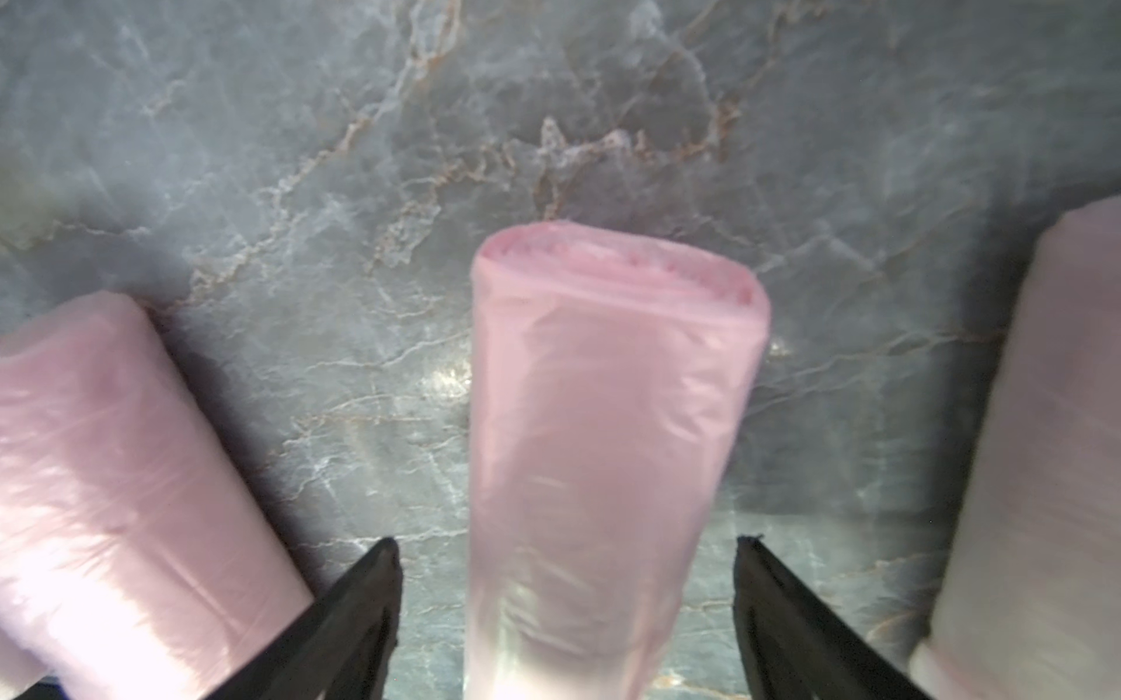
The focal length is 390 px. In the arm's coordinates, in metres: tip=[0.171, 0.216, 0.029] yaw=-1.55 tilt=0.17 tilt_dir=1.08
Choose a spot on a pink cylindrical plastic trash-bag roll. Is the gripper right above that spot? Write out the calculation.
Pink cylindrical plastic trash-bag roll: at (153, 584)
Going straight down, the gripper lands at: (575, 499)
Error right in the image: about -0.101 m
Error up in the image: about -0.006 m
Image right, in the arm's axes = (cos(yaw), sin(yaw)) = (cos(-1.55), sin(-1.55)) = (0.021, -1.000)
Image up, in the arm's axes = (-sin(yaw), cos(yaw)) = (1.000, 0.021)
Move = error right * image right + error up * image up = -0.101 * (0.021, -1.000) + (-0.006) * (1.000, 0.021) = (-0.008, 0.101) m
New position = tip + move = (0.171, 0.216) + (-0.008, 0.101) = (0.163, 0.317) m
Distance to move = sqrt((-0.008)^2 + 0.101^2) = 0.101 m
Lined up (within 0.02 m)? 0.101 >= 0.02, so no
